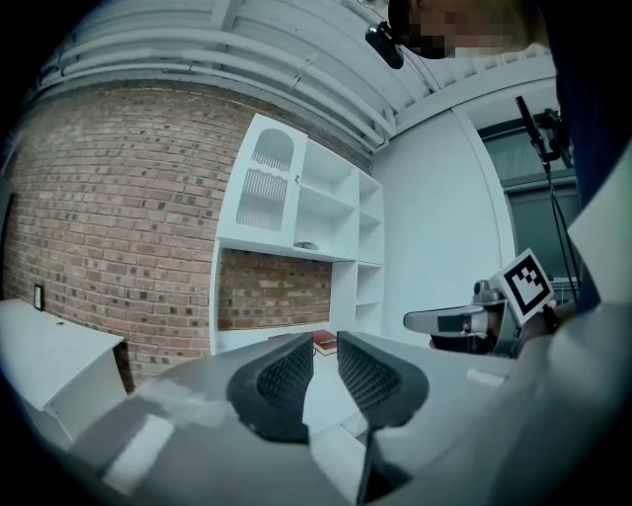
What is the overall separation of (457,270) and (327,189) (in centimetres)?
112.4

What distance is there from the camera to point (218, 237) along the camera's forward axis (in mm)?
464

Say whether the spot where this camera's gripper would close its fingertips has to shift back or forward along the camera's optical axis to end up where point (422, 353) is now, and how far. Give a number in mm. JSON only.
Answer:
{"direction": "back", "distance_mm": 49}

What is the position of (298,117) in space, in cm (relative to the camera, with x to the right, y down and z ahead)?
(-19.4, -125.1, 105.7)

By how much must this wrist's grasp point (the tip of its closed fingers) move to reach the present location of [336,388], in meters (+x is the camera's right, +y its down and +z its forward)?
(0.049, 0.421, 0.312)

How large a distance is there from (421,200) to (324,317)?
1258 millimetres

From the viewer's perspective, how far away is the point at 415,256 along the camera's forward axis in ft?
3.589

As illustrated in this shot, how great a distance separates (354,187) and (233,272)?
0.905 m

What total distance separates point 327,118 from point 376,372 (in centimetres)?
161.5

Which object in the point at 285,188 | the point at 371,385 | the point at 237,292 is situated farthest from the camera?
the point at 237,292

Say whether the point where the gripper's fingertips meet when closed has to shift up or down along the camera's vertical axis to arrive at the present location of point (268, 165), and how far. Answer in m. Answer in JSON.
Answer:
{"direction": "up", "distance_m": 0.459}

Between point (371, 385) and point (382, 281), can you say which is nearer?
point (371, 385)

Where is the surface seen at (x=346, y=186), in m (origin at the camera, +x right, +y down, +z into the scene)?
(0.183, -0.486, 0.985)

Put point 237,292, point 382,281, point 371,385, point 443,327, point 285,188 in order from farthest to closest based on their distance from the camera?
point 382,281 → point 237,292 → point 285,188 → point 443,327 → point 371,385

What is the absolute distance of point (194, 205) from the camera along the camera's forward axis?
0.646 m

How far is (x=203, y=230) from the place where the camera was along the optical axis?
0.675 m

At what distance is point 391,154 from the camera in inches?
53.49

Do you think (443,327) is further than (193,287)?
No

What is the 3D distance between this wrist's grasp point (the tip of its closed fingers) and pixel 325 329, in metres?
0.962

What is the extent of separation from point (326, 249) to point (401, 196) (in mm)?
910

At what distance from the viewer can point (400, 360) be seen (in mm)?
58

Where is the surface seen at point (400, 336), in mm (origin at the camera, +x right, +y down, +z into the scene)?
(664, 674, 1060)

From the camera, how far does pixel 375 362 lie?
0.064 metres

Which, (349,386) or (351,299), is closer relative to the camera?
(349,386)

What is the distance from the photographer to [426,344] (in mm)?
895

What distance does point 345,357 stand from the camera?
3.72 inches

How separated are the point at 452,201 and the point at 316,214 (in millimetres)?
1065
